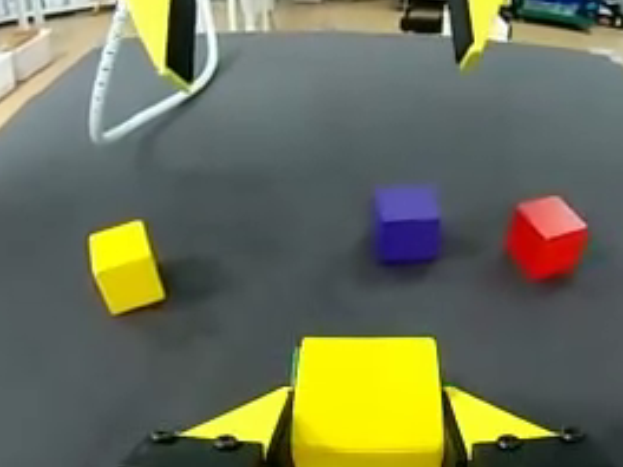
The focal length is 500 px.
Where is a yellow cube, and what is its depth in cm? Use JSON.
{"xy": [366, 397], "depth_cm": 10.4}
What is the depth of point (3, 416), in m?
0.162
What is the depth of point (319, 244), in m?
0.272
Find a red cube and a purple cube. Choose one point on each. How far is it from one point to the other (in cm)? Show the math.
Red cube: pixel (546, 237), depth ≈ 24.1 cm
Purple cube: pixel (404, 208), depth ≈ 25.3 cm
Difference in the image plane ≈ 7.2 cm
Depth difference = 25.3 − 24.1 = 1.2 cm
Total distance = √(difference in the image plane² + depth difference²) = √(7.2² + 1.2²) = 7.3 cm
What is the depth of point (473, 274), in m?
0.259
